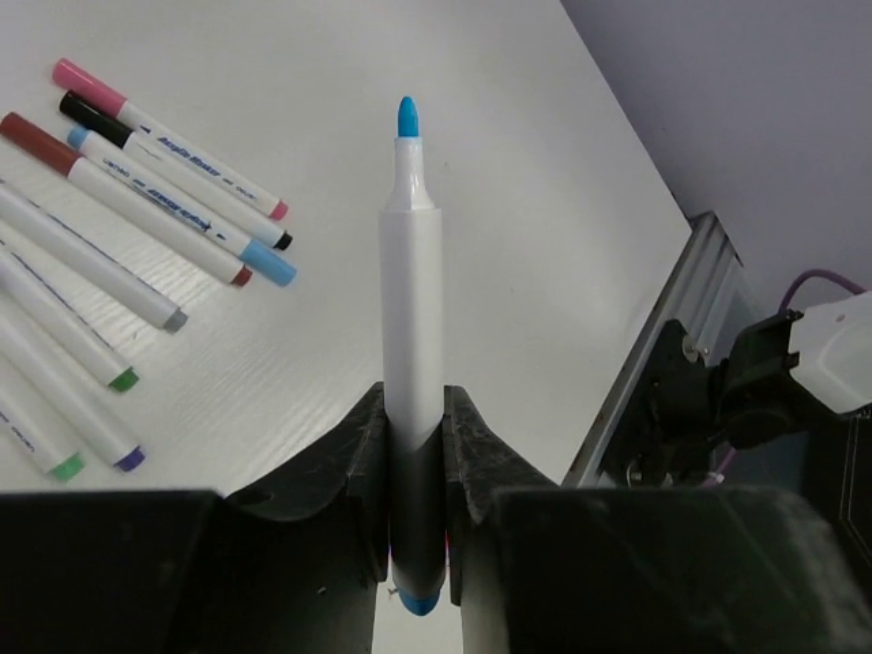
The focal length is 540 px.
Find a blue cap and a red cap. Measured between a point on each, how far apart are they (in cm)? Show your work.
Blue cap: at (255, 255), depth ~ 28.8 cm
Red cap: at (61, 150), depth ~ 24.1 cm
Gap in the image plane ~ 8.4 cm
Depth gap = 28.8 - 24.1 = 4.7 cm
Total distance = sqrt(gap in the image plane**2 + depth gap**2) = sqrt(8.4**2 + 4.7**2) = 9.6 cm
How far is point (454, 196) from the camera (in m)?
0.399
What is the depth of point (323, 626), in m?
0.066
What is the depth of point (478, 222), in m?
0.410
